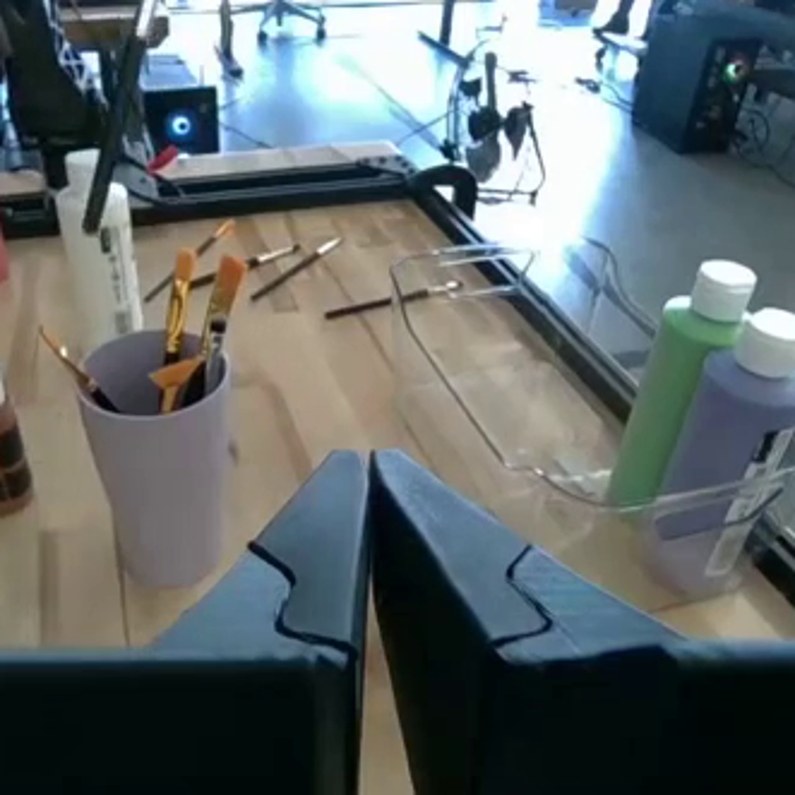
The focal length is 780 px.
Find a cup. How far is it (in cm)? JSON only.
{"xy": [159, 450], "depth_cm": 37.8}
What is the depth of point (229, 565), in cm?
45.3
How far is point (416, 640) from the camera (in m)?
0.080
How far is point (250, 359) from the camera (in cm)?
61.8
